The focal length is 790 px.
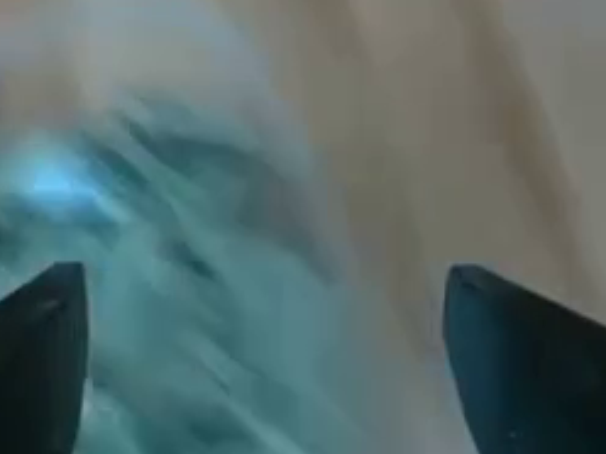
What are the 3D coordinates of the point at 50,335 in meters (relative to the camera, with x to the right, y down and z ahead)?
(-0.027, 0.012, 0.083)

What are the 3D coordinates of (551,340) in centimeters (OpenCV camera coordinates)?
(2.5, 1.1, 8.6)

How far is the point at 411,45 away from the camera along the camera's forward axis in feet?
0.765

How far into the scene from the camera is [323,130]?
0.224m

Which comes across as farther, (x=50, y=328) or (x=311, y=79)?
(x=311, y=79)

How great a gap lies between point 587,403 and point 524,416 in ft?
0.040

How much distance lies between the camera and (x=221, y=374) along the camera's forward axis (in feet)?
0.652

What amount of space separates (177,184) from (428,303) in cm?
7.1

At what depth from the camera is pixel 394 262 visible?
21.0 cm

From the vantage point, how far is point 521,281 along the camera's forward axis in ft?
0.681

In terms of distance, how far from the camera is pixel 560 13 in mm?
235

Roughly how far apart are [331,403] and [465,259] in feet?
0.165

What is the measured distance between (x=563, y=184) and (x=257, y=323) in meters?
0.088

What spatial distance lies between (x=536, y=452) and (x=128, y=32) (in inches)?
7.39

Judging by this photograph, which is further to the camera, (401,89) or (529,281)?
(401,89)

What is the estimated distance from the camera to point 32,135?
0.740ft

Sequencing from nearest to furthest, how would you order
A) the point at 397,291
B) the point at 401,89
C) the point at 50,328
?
the point at 50,328 → the point at 397,291 → the point at 401,89

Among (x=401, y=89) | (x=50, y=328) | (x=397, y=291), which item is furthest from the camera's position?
(x=401, y=89)

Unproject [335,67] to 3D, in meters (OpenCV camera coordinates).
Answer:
(0.009, -0.047, 0.231)

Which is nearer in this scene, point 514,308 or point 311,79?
point 514,308

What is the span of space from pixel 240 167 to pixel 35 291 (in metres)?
0.127

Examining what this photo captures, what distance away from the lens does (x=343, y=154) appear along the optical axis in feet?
0.726

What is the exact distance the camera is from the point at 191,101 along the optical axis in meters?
0.228
